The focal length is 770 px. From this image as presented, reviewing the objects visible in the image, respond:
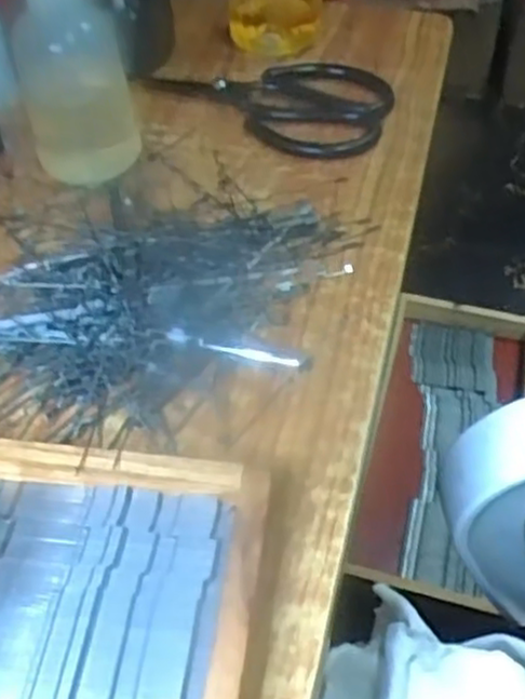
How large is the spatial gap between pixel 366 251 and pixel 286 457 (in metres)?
0.14

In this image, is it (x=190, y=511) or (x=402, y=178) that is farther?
(x=402, y=178)

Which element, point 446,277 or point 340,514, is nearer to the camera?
point 340,514

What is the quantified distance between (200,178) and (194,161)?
0.77 inches

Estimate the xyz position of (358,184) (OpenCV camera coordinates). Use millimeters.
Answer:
(60, -103, 477)

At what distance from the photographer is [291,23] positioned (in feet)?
1.97

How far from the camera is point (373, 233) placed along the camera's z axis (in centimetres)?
44.6

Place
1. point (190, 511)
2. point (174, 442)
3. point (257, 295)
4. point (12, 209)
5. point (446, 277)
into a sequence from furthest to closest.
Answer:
point (446, 277) → point (12, 209) → point (257, 295) → point (174, 442) → point (190, 511)

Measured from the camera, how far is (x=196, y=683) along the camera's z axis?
0.28 metres

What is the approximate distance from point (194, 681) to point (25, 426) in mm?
144

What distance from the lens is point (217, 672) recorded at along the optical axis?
0.26 metres

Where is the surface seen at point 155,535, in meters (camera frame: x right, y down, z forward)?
(-0.043, 0.074, 0.312)

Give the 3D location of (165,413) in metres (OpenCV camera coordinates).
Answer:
(-0.045, 0.030, 0.361)

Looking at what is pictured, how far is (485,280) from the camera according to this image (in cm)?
148.2

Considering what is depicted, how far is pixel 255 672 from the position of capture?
0.29 m

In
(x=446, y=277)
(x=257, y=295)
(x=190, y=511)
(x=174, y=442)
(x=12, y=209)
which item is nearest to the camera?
(x=190, y=511)

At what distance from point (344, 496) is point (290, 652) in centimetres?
7.0

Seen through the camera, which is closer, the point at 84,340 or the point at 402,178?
the point at 84,340

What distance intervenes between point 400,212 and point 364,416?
0.506ft

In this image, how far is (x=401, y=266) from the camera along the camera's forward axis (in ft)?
1.40

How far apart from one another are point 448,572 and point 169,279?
1.999ft

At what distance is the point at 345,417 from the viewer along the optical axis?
359 mm

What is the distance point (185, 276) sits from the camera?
40.8cm
